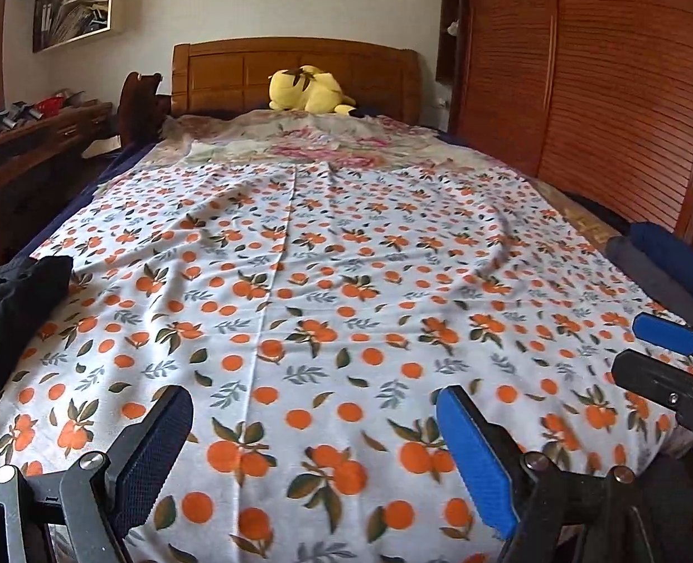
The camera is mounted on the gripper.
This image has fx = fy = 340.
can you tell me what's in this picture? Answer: a bedroom with a big bed under a printed white sheet, a yellow plush toy by the headboard, slatted wardrobe doors on the right and black and blue gripper parts up front.
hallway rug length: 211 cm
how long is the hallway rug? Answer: the hallway rug is 211 cm long.
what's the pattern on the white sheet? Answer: orange fruits and green leaves
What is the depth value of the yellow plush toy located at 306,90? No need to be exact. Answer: 1.51 meters
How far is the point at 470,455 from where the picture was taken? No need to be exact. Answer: 0.09 meters
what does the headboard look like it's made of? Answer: brown wood
